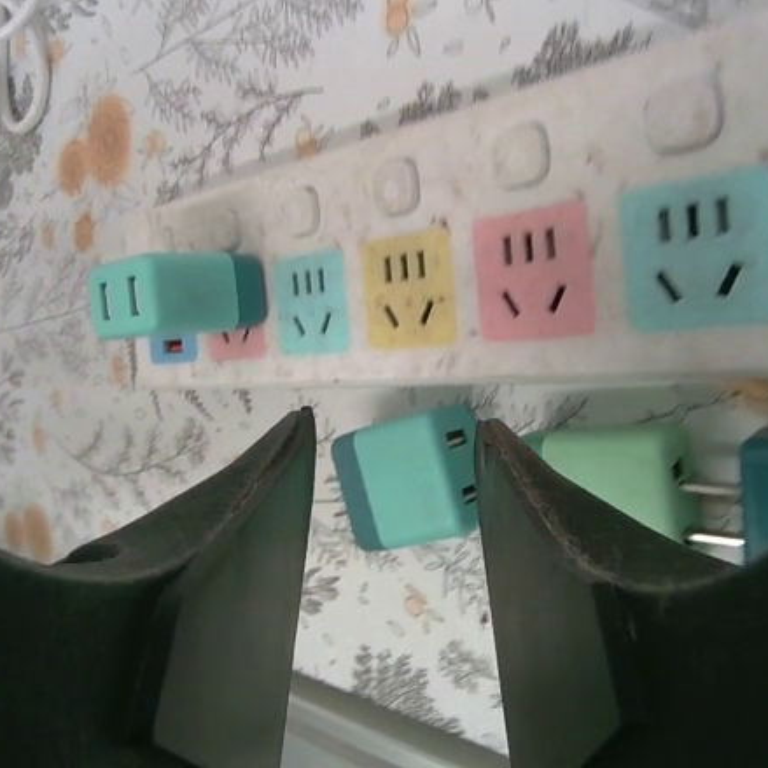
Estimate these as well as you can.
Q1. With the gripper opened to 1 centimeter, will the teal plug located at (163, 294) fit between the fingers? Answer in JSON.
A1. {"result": false}

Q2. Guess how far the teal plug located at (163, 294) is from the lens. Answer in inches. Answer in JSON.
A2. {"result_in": 8.4}

